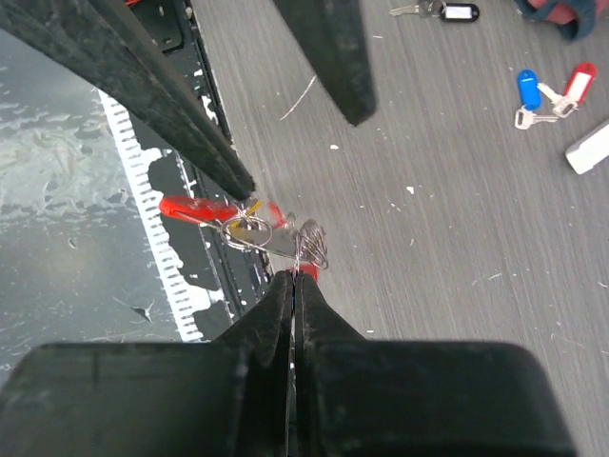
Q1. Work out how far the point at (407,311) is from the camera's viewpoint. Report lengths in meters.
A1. The point at (407,311) sits about 0.47 meters away.

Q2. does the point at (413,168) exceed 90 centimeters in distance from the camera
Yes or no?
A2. no

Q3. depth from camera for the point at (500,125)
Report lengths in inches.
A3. Close to 17 inches.

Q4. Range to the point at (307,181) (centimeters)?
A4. That's 45 centimeters.

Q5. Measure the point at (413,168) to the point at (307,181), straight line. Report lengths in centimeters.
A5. Looks like 13 centimeters.

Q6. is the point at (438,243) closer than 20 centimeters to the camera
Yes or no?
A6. no

